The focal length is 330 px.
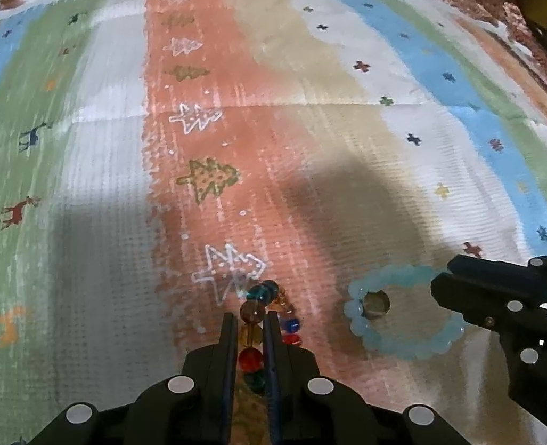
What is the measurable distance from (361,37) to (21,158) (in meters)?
0.427

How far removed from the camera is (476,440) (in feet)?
0.489

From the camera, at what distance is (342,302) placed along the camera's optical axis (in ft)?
0.621

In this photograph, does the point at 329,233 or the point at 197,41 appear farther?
the point at 197,41

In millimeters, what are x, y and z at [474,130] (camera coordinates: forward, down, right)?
(319, -109, 234)

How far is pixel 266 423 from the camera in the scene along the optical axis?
146 mm

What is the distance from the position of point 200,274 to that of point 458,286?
138 mm

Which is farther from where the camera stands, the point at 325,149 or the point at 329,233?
the point at 325,149

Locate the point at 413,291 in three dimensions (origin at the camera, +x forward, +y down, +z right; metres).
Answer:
(0.200, 0.044, 0.093)

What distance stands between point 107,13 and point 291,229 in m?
0.409

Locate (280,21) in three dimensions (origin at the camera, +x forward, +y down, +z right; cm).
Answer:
(37.7, -26.7, 1.4)

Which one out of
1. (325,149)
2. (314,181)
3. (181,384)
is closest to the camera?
(181,384)

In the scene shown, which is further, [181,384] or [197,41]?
[197,41]

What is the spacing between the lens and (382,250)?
8.42 inches

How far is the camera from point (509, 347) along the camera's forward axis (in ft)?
0.292

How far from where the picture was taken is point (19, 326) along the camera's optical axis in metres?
0.143

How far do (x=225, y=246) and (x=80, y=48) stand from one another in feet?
1.025

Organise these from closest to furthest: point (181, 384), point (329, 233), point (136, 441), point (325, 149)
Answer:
point (136, 441), point (181, 384), point (329, 233), point (325, 149)

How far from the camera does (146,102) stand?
25.4cm

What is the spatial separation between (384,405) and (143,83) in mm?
317

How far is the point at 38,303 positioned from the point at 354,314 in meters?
0.191

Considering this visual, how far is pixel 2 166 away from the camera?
0.651ft

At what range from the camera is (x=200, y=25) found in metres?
0.343
